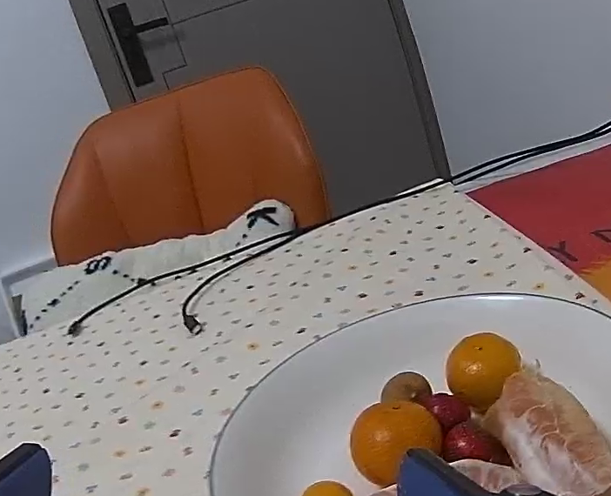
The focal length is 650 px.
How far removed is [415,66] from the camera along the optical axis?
184.7 centimetres

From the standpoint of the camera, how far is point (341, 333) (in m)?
0.362

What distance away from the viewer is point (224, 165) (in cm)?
101.4

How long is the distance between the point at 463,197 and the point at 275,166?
1.302 feet

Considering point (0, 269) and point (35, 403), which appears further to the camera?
point (0, 269)

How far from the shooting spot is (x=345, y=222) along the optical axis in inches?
25.63

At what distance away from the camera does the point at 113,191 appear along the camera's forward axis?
1049 millimetres

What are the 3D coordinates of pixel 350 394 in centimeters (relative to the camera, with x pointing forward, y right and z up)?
(34.3, 2.5, -7.8)

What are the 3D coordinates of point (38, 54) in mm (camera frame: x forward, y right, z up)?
(1636, -718, 548)

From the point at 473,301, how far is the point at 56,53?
1609 millimetres

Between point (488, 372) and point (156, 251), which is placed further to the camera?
point (156, 251)

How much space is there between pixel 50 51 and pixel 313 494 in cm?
167.7

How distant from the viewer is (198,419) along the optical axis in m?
0.391

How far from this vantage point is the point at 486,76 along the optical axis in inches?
58.18

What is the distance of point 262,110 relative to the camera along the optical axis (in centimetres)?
96.3

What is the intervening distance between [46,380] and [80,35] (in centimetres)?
139.2

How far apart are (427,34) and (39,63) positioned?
1.067 metres

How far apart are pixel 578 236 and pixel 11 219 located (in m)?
1.647

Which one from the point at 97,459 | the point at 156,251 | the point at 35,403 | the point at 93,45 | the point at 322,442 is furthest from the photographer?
the point at 93,45

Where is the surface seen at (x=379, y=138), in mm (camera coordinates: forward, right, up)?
(1899, 219, 322)

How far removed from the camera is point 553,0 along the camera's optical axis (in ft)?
3.565

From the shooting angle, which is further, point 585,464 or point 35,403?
point 35,403

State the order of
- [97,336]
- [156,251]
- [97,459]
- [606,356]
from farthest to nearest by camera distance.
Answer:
[156,251]
[97,336]
[97,459]
[606,356]
